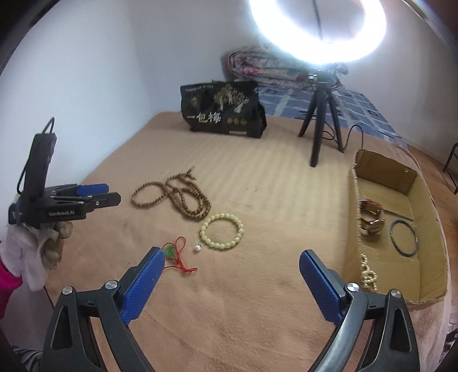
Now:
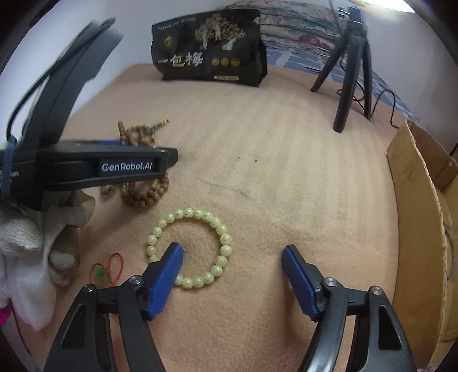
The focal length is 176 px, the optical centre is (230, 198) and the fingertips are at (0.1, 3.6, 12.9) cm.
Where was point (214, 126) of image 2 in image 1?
[232, 170]
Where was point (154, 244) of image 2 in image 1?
[204, 230]
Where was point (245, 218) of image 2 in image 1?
[250, 217]
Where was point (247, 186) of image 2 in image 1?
[251, 203]
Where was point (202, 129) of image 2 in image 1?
[225, 172]
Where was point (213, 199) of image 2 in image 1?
[234, 209]
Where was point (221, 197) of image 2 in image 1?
[238, 208]
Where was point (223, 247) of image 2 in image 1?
[240, 229]
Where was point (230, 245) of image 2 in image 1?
[243, 228]
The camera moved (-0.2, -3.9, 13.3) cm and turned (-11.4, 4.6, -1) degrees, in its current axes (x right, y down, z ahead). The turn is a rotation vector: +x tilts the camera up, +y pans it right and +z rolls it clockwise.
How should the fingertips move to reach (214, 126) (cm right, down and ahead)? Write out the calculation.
Match in image 1: (232, 170)
Lens distortion: small
With the camera's turn undone = (232, 170) rotated by (11.4, -4.6, 1) degrees = (218, 132)
Parallax in y = 132 - 126 = 6 px, too small to triangulate
Depth by eye ≈ 19.2 cm
Right of the camera ≈ -1.8 cm
Down from the camera ≈ -8.4 cm
Offset = (right, down, depth) - fingertips = (-1.8, -8.4, 19.2) - (0.1, 3.6, 12.9) = (-1.9, -12.0, 6.3) cm
If I closed now, would that point be between the fingertips? no
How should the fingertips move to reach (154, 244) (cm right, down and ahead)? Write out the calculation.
Match in image 1: (204, 230)
Lens distortion: too large to triangulate
Depth by eye ≈ 11.8 cm
Right of the camera ≈ -5.6 cm
Down from the camera ≈ 3.4 cm
Offset = (right, down, depth) - fingertips = (-5.6, 3.4, 11.8) - (0.1, 3.6, 12.9) = (-5.7, -0.2, -1.1) cm
If I closed now, would that point be between the fingertips? no
